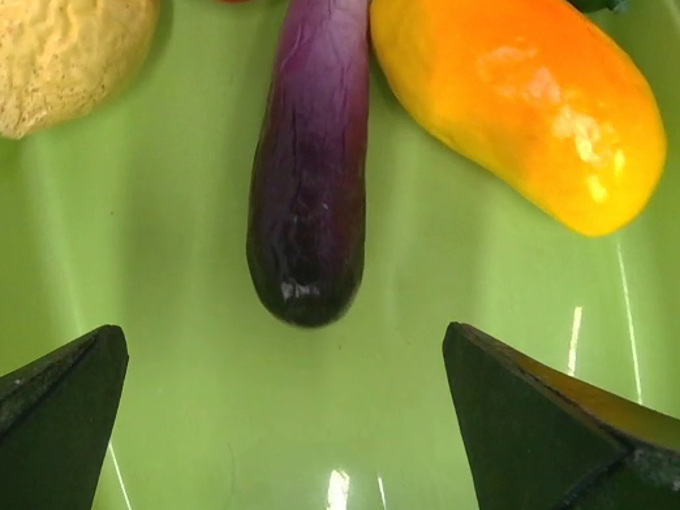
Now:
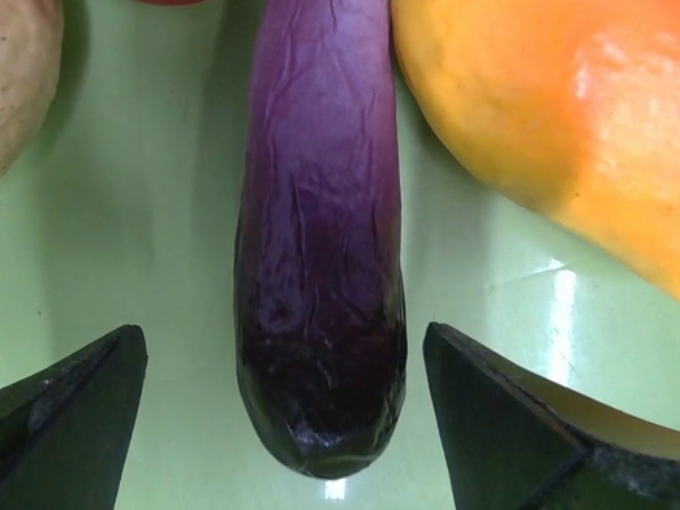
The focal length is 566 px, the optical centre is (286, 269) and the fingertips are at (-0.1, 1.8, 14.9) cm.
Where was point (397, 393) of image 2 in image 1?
[355, 260]
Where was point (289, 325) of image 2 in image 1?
[284, 199]
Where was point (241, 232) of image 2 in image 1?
[259, 145]
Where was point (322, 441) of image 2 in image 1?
[300, 287]
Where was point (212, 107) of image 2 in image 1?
[249, 77]
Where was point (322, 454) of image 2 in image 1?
[300, 298]
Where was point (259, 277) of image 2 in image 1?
[268, 170]
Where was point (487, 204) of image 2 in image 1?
[427, 145]
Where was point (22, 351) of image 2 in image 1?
[95, 242]
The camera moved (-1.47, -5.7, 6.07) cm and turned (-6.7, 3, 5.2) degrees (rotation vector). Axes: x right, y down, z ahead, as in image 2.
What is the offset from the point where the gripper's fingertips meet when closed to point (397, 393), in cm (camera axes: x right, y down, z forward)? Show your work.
Same point in image 1: (355, 260)
Lens distortion: small
Corrected for the turn = (355, 260) rotated by (6.7, -3, -5.2) degrees = (321, 189)
Shift in y = 189 - 393 = -204 px
Pixels from centre = 189 - 269 = -80 px
Depth = (focal length · move down - pixels from centre · move ahead) / shift = (566 · (-5.7) - (-80) · 6.07) / (-204) = (-3226.2 - (-485.6)) / (-204) = -2740.6 / (-204) = 13.4 cm
Right of the camera = (x - centre x) · depth / focal length = (397 - 286) · 13.4 / 566 = 2.6 cm
Down from the camera = (y - centre y) · depth / focal length = (393 - 269) · 13.4 / 566 = 2.9 cm
From the fingertips = (right, down, depth) - fingertips = (2.6, 2.9, 13.4) - (-0.1, 1.8, 14.9) = (2.7, 1.1, -1.5) cm
If I closed now, would that point be between the fingertips? maybe
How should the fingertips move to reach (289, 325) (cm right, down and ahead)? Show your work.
Same point in image 1: (284, 199)
Lens distortion: small
Corrected for the turn = (284, 199) rotated by (6.7, -3, -5.2) degrees = (244, 132)
Shift in y = 132 - 325 = -193 px
Pixels from centre = 132 - 269 = -137 px
Depth = (focal length · move down - pixels from centre · move ahead) / shift = (566 · (-5.7) - (-137) · 6.07) / (-193) = (-3226.2 - (-831.59)) / (-193) = -2394.61 / (-193) = 12.4 cm
Right of the camera = (x - centre x) · depth / focal length = (289 - 286) · 12.4 / 566 = 0.1 cm
Down from the camera = (y - centre y) · depth / focal length = (325 - 269) · 12.4 / 566 = 1.2 cm
From the fingertips = (right, down, depth) - fingertips = (0.1, 1.2, 12.4) - (-0.1, 1.8, 14.9) = (0.2, -0.6, -2.5) cm
If I closed now, would that point be between the fingertips? no
